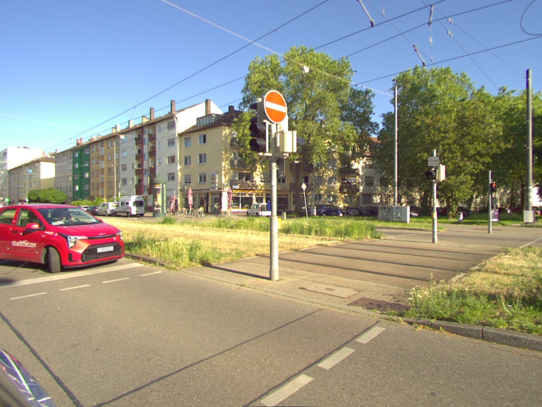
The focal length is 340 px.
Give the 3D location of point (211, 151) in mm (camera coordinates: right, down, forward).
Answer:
(-8541, -7319, 49303)

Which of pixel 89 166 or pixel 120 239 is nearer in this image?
pixel 120 239

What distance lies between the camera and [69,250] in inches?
294

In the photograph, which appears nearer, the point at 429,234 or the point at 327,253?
the point at 327,253

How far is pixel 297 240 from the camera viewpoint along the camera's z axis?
1301 centimetres

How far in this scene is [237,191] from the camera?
48.6m

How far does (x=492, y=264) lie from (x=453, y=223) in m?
21.9

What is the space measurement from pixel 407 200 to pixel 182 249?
63.1 metres

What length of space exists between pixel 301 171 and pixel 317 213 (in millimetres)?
8375

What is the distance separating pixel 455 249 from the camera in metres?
10.3

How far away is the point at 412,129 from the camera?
106ft

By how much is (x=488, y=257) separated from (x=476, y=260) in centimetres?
74

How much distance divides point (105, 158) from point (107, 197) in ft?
27.3

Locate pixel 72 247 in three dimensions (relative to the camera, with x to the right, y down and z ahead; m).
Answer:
(-4.27, 0.92, 7.45)

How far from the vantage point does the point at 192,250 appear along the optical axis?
9720mm

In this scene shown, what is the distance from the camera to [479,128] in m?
29.2

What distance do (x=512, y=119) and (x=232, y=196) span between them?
40141mm

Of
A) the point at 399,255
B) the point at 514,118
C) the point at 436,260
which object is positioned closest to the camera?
the point at 436,260

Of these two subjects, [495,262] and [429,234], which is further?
[429,234]

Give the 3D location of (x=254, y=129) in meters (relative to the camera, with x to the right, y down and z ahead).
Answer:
(-0.29, -1.33, 6.24)

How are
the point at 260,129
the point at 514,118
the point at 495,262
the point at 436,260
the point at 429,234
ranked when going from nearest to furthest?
the point at 260,129, the point at 495,262, the point at 436,260, the point at 429,234, the point at 514,118

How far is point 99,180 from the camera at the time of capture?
77766 mm

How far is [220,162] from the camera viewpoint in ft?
157
